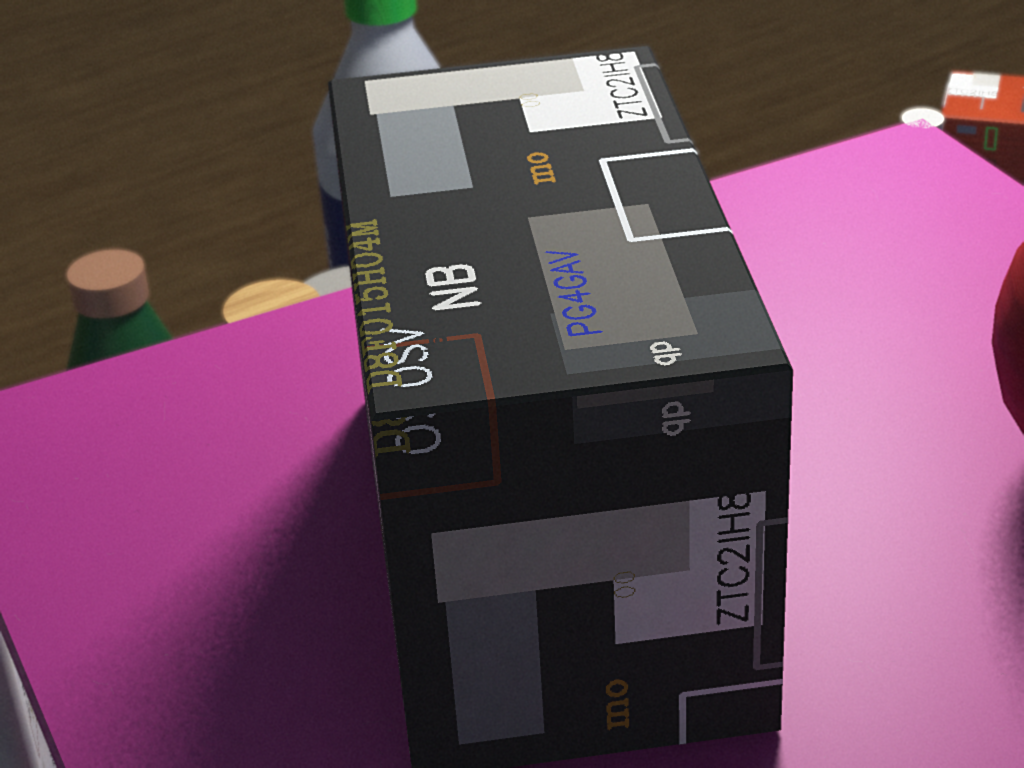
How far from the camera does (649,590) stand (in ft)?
1.05

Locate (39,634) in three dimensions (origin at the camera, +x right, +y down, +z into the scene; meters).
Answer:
(-0.088, 0.047, 0.373)

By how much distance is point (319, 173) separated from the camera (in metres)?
0.87

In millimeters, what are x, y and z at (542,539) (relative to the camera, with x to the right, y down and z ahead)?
(5, 24, 311)

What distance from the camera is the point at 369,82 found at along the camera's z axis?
1.256 ft

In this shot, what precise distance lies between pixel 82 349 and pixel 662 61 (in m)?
2.12

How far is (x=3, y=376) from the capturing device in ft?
7.44

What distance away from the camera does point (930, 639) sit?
0.36 metres

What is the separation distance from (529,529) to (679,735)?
0.178 ft

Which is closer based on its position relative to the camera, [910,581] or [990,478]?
[910,581]

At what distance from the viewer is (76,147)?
2712 mm

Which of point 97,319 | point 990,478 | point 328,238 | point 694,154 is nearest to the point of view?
point 694,154

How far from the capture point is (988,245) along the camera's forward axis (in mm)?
468

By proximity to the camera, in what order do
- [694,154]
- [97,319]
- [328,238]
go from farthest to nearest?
[328,238] → [97,319] → [694,154]

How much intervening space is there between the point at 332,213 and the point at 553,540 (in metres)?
0.57

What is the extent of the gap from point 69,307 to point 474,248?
2115 mm

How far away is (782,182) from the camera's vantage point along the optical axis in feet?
1.63

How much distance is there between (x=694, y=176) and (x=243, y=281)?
2.09 m

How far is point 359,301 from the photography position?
32.0cm

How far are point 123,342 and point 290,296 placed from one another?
18.9 cm

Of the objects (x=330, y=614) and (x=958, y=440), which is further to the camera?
(x=958, y=440)

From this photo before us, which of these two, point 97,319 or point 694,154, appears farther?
point 97,319

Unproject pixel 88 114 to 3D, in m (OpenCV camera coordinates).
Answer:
(-0.591, -0.376, 2.791)
